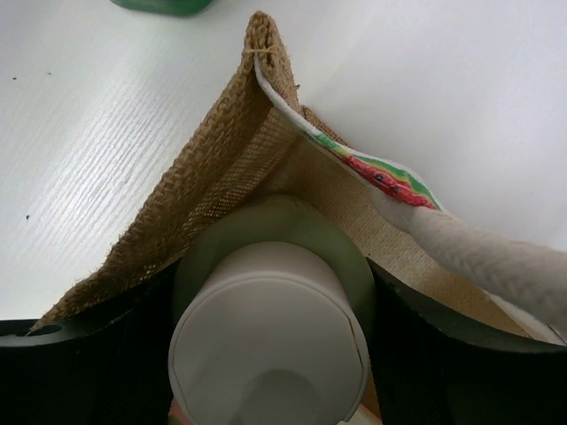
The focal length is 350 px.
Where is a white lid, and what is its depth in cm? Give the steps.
Pixel: (268, 349)
Opposite edges: (174, 333), (361, 333)
Size in pixels = 361 - 174 = 187 px
Actual size ~ 4.4 cm
Distance = focal length * actual size / size in pixels = 350 * 4.4 / 187 = 8.2 cm
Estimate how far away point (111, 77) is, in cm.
22.6
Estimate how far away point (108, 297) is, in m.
0.096
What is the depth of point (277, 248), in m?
0.098
